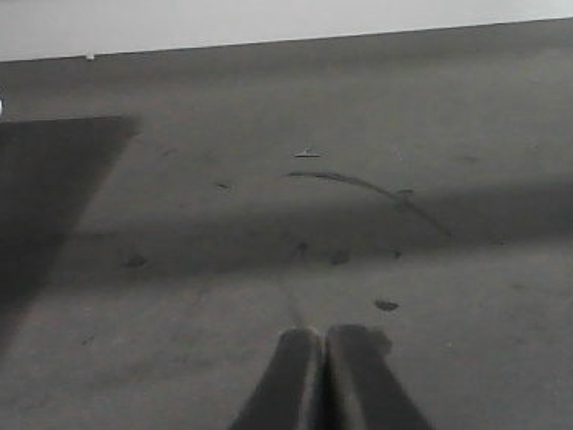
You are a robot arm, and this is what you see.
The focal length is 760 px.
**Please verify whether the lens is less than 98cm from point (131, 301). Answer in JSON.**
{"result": true}

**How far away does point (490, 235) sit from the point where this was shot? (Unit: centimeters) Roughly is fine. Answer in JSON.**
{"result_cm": 48}

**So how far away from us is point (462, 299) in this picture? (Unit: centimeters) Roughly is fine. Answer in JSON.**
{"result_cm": 42}

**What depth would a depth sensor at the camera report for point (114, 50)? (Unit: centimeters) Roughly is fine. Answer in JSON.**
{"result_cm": 95}

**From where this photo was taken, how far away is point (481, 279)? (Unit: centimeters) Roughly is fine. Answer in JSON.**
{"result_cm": 43}

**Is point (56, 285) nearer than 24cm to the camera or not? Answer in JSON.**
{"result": false}

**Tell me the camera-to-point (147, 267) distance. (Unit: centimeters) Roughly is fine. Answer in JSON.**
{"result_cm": 47}

